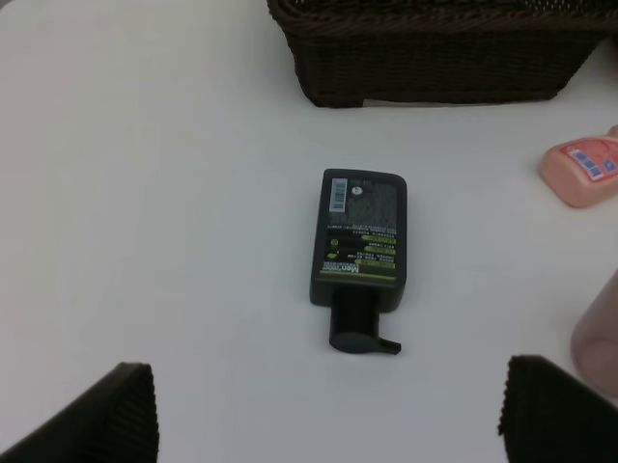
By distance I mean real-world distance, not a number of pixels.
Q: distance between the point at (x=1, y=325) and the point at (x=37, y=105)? 21.3 centimeters
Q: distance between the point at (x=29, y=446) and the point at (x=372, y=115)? 46.7 centimeters
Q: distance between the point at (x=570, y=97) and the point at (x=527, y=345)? 26.3 centimeters
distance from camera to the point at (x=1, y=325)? Maybe 39.5 centimeters.
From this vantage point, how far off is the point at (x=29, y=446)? 8.7 centimeters, roughly.
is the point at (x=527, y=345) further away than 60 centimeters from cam Nope.
